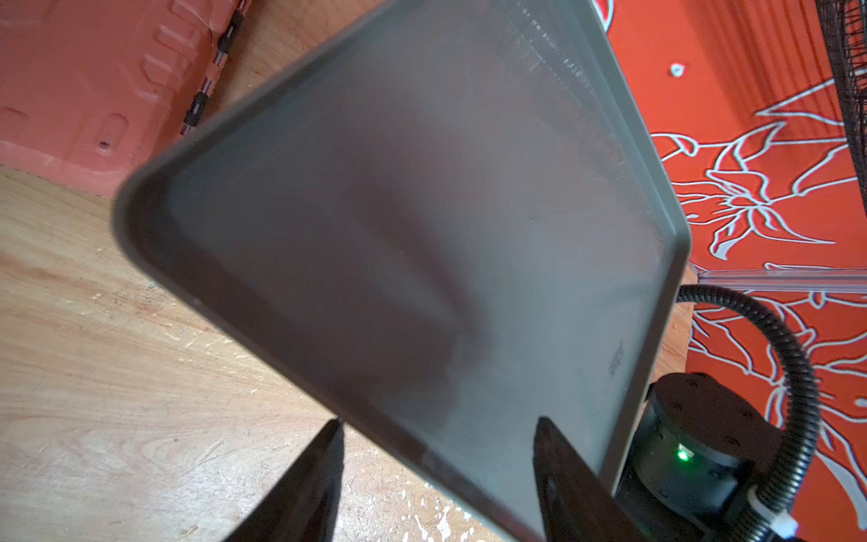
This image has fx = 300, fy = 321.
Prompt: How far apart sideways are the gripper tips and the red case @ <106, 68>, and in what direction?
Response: Best guess: 7.3 inches left.

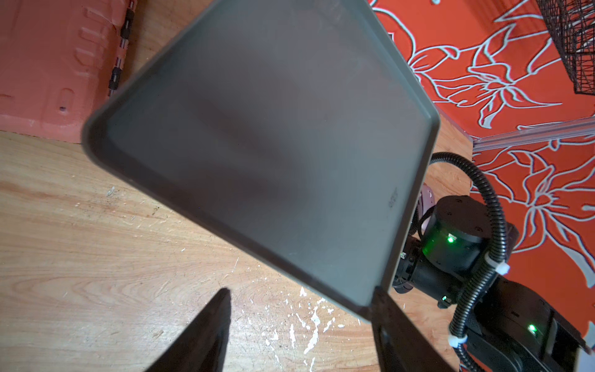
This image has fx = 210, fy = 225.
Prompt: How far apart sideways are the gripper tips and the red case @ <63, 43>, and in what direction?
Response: Best guess: 8.6 inches left.

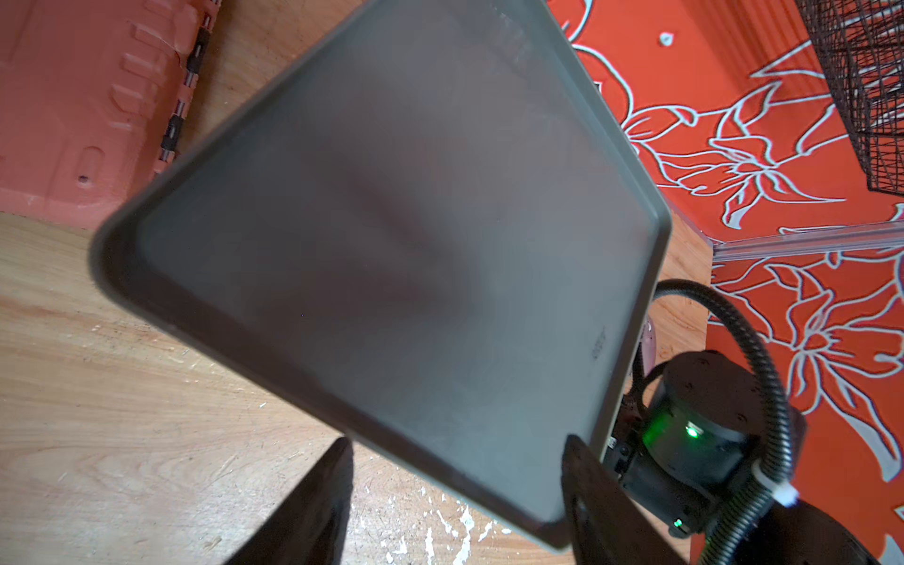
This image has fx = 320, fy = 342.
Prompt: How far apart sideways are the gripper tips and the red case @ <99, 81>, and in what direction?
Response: Best guess: 8.3 inches left.

